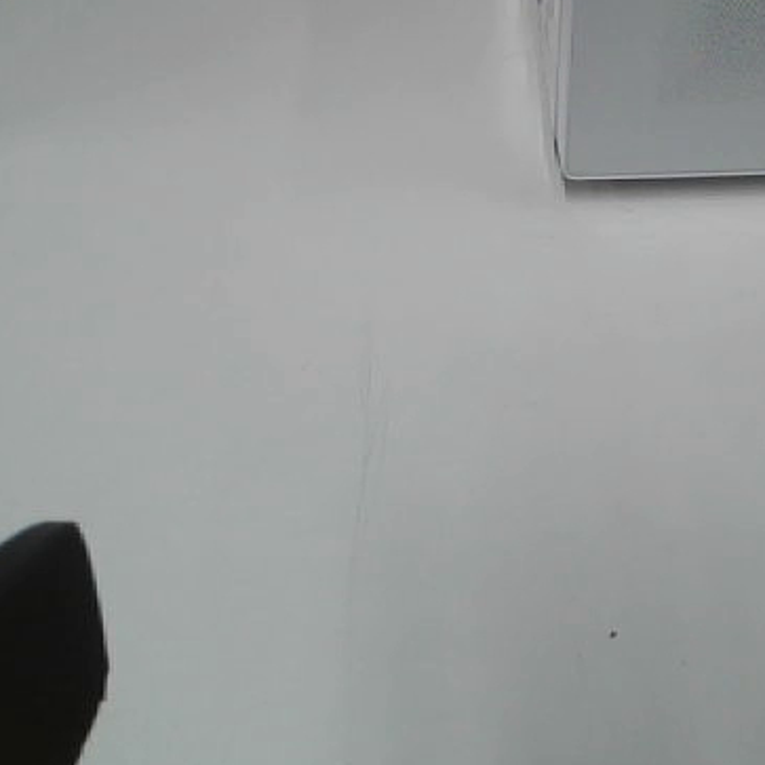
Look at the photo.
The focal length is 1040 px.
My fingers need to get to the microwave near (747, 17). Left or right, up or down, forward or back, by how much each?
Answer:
Right 107 millimeters; up 36 millimeters; forward 374 millimeters.
